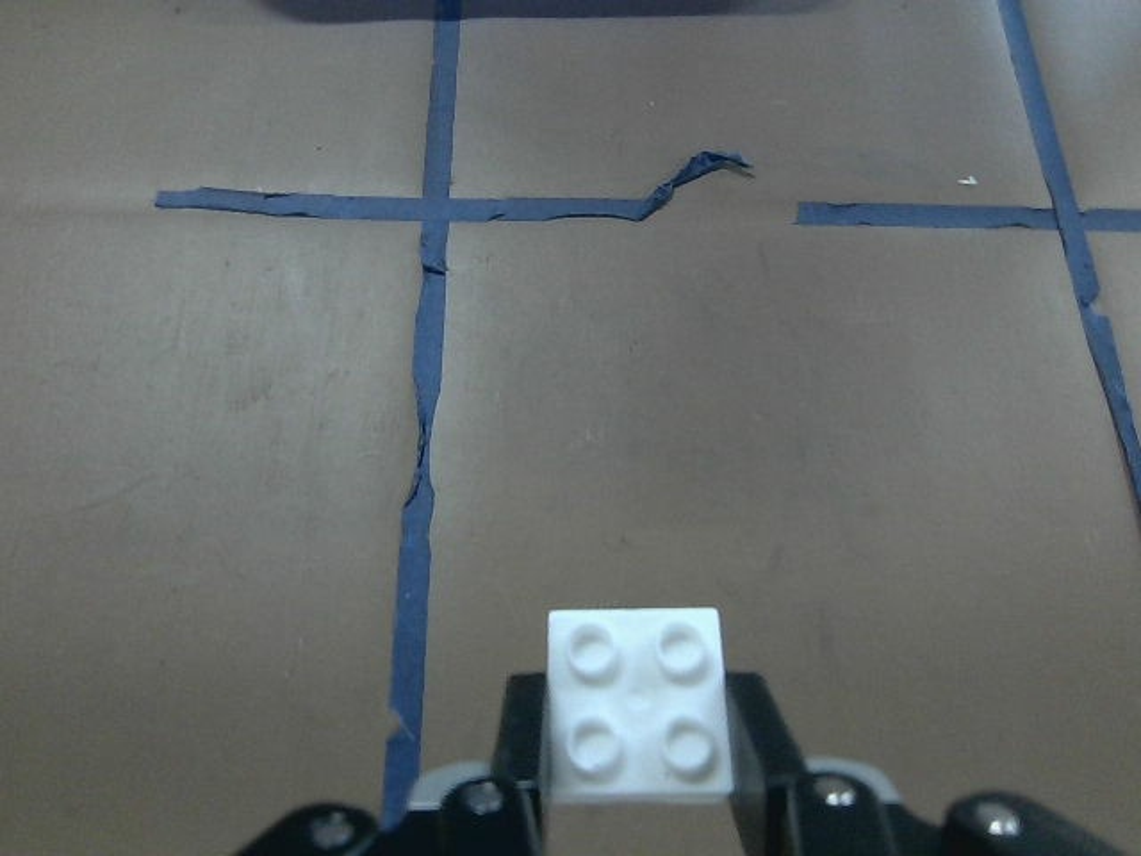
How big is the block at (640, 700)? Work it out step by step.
Physical span ≈ 3.2 cm
Edge pixels: (640, 610), (640, 801)
Span in pixels = 801 − 610 = 191 px
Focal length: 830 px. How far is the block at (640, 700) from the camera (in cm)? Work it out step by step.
Depth = focal length × physical span ÷ span in pixels = 830 × 3.2 ÷ 191 = 13.9 cm
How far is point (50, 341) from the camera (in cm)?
28.3
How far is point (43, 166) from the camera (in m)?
0.307
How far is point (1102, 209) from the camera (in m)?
0.317
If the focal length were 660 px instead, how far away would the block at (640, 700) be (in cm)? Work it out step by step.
Depth = focal length × physical span ÷ span in pixels = 660 × 3.2 ÷ 191 = 11.1 cm
